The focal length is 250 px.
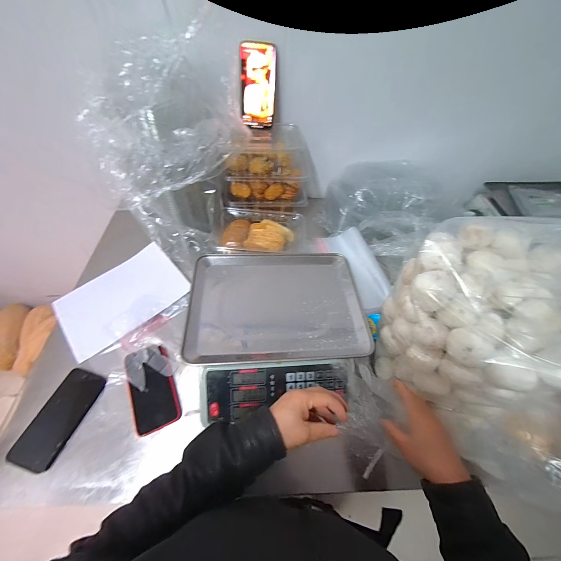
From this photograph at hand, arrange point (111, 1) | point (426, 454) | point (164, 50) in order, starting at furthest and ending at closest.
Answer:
point (111, 1)
point (164, 50)
point (426, 454)

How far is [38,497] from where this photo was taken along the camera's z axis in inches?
15.60

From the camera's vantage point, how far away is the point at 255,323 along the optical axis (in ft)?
1.56

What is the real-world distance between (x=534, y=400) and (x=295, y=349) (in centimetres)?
47.8

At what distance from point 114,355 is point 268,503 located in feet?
1.36

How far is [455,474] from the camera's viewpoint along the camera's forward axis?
30.3 centimetres

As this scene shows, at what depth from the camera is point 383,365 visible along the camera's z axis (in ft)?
1.58

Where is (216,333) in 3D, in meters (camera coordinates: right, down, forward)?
(-0.113, 0.095, 0.453)

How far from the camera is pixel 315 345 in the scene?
449mm

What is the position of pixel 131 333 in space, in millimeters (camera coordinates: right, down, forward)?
(-318, 113, 542)

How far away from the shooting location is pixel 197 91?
1.738 feet

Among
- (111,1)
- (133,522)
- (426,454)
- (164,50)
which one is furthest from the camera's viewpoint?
(111,1)

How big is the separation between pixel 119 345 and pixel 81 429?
0.15m

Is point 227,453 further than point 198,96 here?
No

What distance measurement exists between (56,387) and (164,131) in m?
0.53

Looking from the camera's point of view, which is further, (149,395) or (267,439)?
(149,395)

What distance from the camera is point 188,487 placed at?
0.26 meters

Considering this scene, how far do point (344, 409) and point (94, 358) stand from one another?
503 mm

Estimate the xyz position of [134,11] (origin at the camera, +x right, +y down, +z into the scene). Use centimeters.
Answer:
(-31.5, -58.0, 54.9)

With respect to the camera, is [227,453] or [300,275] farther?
[300,275]

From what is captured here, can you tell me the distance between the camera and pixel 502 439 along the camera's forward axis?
0.45 meters

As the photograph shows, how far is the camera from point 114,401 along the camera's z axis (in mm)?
479

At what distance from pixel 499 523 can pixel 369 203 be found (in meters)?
0.64
